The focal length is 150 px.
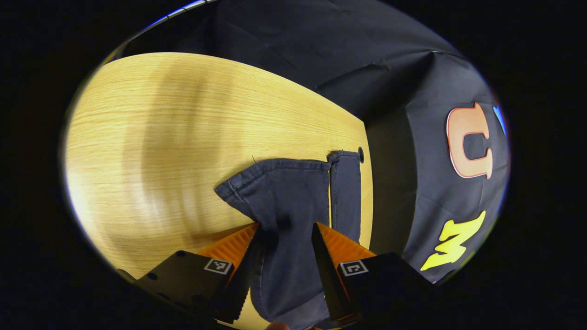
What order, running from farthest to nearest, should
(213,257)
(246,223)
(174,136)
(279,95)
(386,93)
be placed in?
(386,93), (279,95), (246,223), (174,136), (213,257)

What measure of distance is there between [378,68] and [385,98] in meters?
0.151

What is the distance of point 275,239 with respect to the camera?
158 mm

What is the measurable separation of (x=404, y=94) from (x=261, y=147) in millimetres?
591

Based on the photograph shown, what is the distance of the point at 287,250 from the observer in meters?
0.166

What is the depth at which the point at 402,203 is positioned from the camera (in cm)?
44.7

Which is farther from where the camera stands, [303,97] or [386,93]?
[386,93]

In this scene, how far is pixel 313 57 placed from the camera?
16.21 inches

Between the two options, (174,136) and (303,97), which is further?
(303,97)

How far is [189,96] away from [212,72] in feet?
0.154

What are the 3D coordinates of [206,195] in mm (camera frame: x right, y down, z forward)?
(-79, 31, 116)

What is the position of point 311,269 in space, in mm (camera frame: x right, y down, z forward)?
(30, 195, 186)

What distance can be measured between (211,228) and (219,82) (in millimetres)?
176

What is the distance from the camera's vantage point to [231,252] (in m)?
0.080

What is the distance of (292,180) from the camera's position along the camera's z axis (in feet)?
0.645

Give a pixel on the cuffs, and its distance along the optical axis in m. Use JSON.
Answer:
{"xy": [284, 183], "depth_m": 0.185}

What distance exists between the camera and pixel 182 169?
0.336ft

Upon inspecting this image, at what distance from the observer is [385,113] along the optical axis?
48.2 cm
